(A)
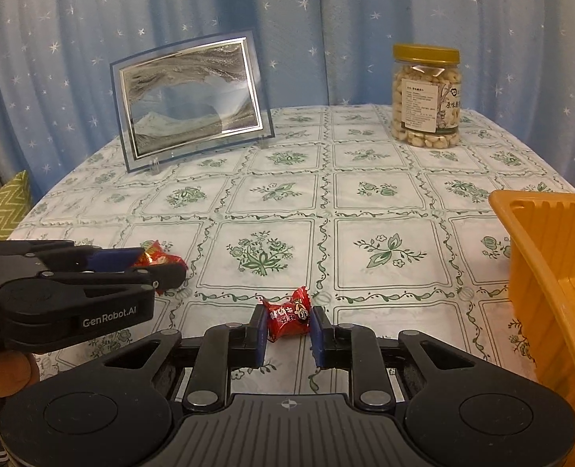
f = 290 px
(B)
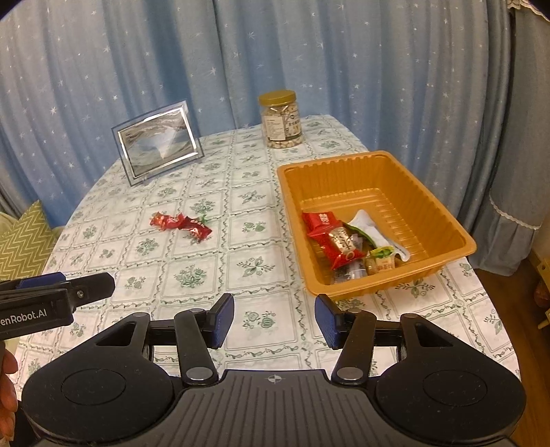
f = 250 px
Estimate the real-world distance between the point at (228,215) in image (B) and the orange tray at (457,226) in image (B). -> Approx. 14.5 in
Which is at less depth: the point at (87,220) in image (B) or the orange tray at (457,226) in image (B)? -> The orange tray at (457,226) in image (B)
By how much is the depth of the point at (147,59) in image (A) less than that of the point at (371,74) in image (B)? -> 17.5 in
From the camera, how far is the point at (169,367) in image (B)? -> Approx. 10.2 in
